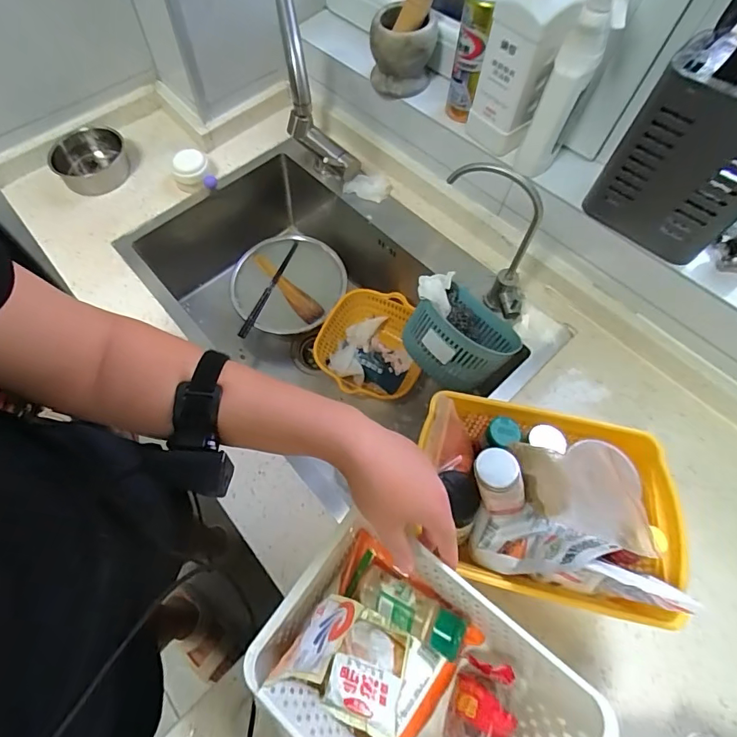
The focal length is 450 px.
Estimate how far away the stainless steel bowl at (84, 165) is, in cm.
85.3
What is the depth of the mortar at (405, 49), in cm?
74.4
